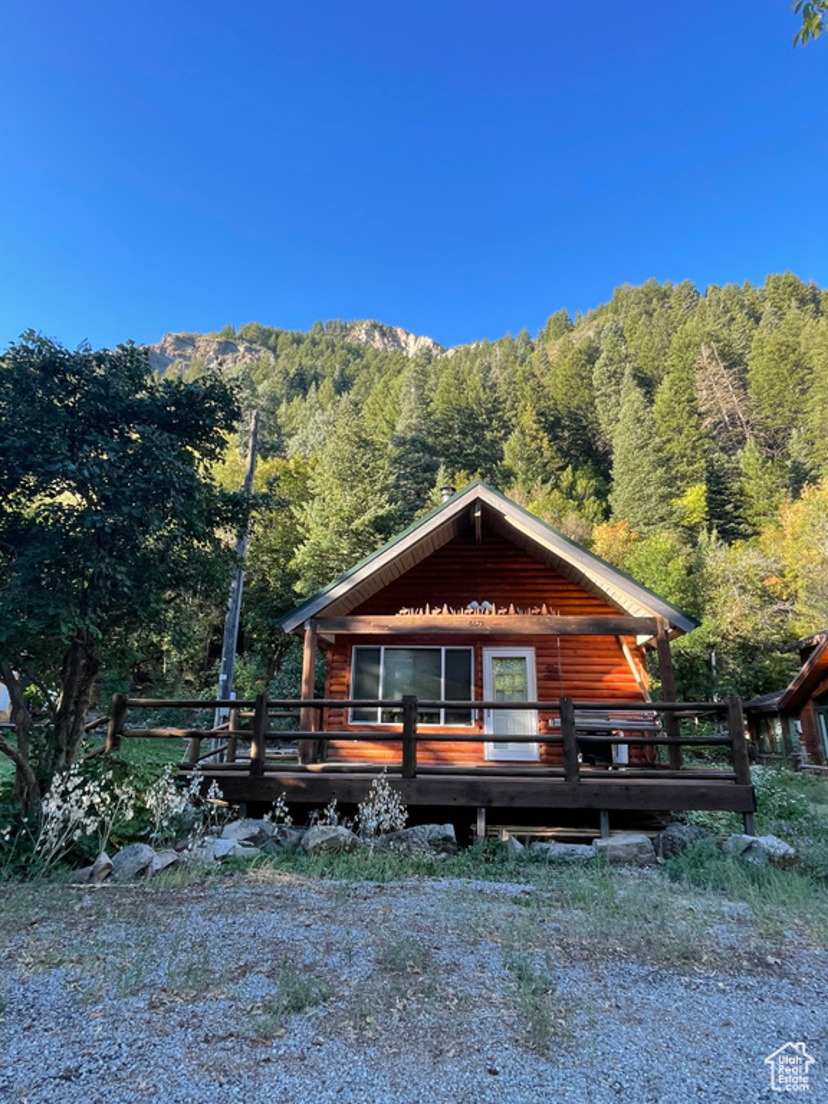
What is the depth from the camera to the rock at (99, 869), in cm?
562.9
